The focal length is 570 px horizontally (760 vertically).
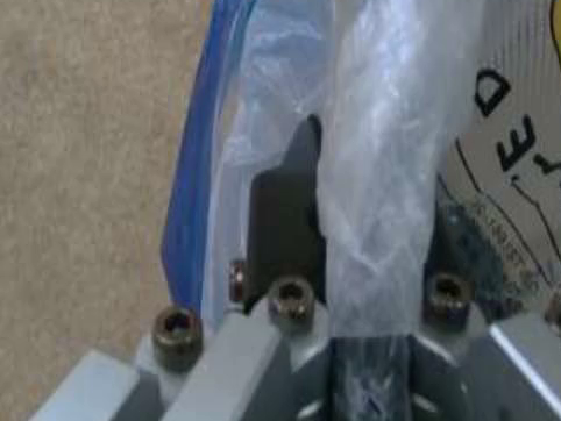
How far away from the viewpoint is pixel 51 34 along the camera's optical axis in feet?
1.48

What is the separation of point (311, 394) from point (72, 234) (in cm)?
35.1

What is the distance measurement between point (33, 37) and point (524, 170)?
36.9 cm

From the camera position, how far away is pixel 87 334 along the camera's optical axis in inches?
15.73

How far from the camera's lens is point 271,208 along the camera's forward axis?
0.12 metres

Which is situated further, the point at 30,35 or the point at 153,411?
the point at 30,35

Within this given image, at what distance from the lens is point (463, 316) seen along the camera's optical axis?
0.10 meters

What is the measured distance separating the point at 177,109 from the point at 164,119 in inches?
0.47

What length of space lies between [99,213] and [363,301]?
35.3 cm

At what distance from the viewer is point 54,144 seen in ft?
1.40

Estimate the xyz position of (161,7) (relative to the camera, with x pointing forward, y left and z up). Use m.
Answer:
(0.477, 0.100, 0.129)

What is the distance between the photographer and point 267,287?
0.360ft

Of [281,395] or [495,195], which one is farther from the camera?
[495,195]

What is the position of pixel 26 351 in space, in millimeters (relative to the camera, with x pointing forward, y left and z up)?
(388, 171, -71)

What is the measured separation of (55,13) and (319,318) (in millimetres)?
421

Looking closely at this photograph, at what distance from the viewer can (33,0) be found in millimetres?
453

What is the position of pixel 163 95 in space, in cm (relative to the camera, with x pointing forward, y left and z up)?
(45.8, 9.4, 7.0)

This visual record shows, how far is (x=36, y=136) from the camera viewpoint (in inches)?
16.79

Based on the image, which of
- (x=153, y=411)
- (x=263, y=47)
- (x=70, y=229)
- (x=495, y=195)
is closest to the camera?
(x=153, y=411)

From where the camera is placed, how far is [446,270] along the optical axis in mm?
109

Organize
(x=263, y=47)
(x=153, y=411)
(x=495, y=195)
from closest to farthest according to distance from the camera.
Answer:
1. (x=153, y=411)
2. (x=263, y=47)
3. (x=495, y=195)

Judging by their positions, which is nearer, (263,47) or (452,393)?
(452,393)
